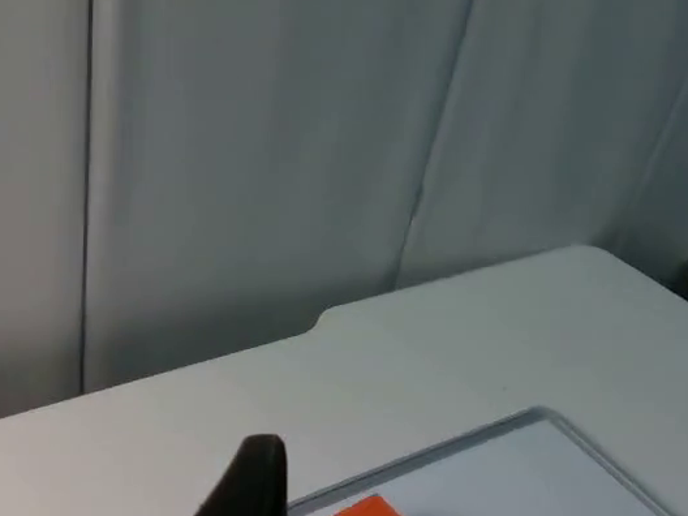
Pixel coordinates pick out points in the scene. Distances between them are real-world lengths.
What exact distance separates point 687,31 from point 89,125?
755 mm

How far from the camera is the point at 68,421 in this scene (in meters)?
0.709

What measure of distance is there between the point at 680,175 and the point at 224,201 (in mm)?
753

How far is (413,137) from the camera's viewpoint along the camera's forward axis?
874 mm

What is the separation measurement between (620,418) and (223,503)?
822 mm

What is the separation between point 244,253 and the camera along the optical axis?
828 mm

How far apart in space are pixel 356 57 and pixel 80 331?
374 millimetres

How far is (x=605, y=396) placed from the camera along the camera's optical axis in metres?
0.872

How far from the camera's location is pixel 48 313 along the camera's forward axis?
0.735m

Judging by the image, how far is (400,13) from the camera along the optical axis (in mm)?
770

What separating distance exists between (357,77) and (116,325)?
1.115 feet

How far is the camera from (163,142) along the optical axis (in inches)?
27.80

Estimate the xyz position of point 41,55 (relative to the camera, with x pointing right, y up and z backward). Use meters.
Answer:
(-0.231, 0.155, -0.610)

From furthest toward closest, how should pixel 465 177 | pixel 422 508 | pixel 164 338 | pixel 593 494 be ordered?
pixel 465 177
pixel 164 338
pixel 593 494
pixel 422 508

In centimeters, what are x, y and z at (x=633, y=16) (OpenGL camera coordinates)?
(34.0, 28.4, -95.6)

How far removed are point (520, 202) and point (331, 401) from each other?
16.11 inches

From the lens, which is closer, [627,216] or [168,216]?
[168,216]

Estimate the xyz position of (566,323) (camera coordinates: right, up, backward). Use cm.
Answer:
(27.2, -8.1, -98.9)

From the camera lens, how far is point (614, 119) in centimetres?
104.6

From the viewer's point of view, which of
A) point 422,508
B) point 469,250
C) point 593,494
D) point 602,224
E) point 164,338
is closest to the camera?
point 422,508

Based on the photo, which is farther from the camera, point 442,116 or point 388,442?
point 442,116

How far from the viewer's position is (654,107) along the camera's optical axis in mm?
1077
